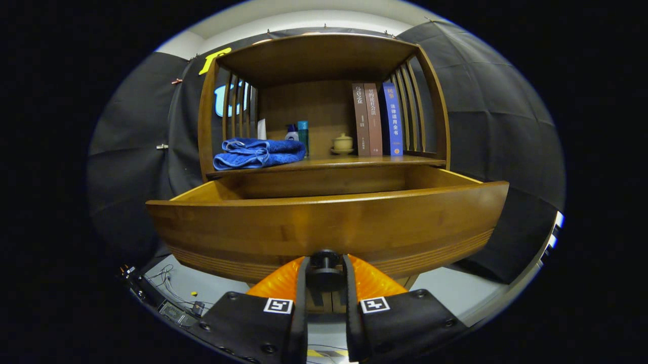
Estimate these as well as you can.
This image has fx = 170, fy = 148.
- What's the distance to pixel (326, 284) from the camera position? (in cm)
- 11.5cm
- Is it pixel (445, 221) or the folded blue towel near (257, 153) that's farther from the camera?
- the folded blue towel near (257, 153)
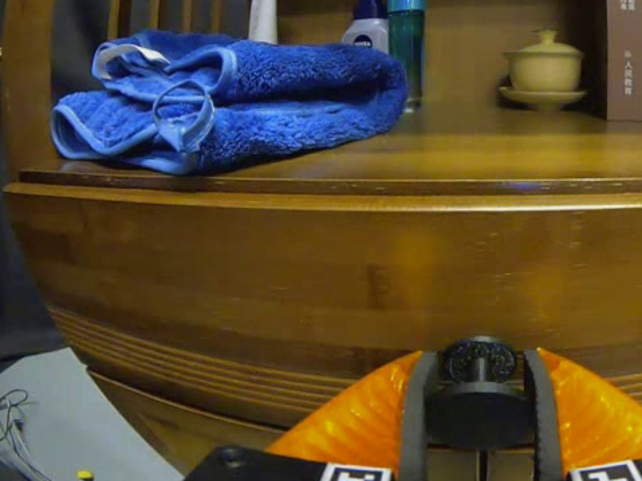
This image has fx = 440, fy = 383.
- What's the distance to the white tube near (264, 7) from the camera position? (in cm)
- 39.5cm
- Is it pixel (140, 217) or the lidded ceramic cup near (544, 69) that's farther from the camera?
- the lidded ceramic cup near (544, 69)
